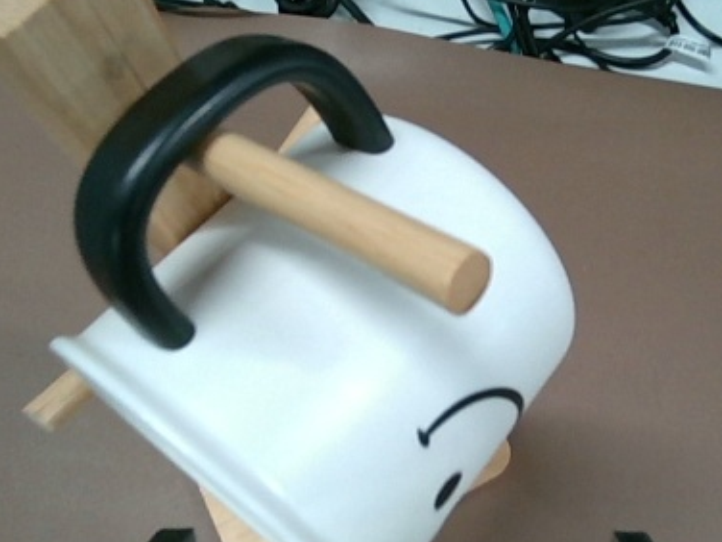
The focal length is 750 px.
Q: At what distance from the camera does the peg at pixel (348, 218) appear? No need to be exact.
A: about 11 centimetres
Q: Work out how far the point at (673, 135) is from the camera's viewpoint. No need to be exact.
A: about 47 centimetres
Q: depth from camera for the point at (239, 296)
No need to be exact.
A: about 14 centimetres
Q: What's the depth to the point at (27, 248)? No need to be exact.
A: about 49 centimetres
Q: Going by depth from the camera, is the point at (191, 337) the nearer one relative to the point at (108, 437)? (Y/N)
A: Y
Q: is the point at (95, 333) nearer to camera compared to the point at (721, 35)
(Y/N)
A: Y
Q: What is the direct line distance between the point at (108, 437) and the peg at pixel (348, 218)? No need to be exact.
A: about 37 centimetres
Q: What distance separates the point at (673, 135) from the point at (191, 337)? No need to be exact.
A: about 42 centimetres
